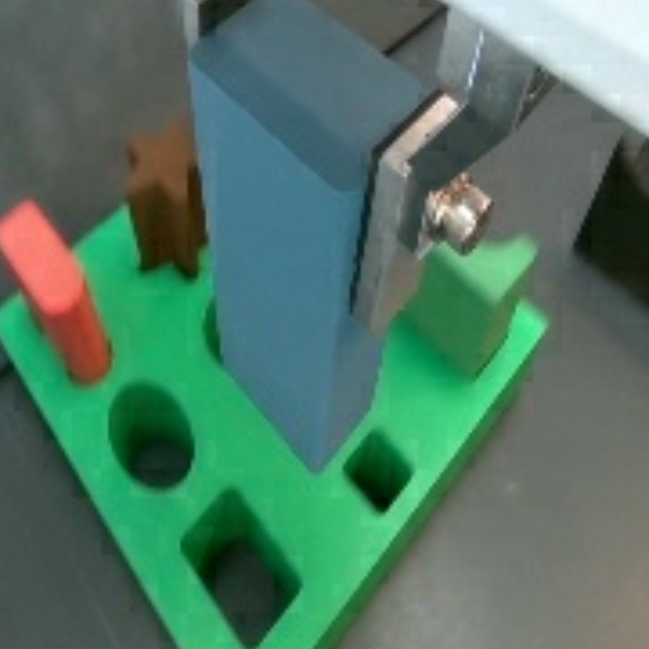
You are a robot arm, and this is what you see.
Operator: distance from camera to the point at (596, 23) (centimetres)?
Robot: Around 6.6 cm
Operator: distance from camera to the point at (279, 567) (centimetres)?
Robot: Around 28.2 cm
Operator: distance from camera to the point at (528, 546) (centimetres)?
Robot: Around 32.2 cm
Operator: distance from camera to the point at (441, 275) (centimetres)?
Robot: Around 28.6 cm
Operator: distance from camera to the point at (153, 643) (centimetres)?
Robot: Around 28.6 cm
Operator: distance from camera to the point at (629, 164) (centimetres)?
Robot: Around 36.6 cm
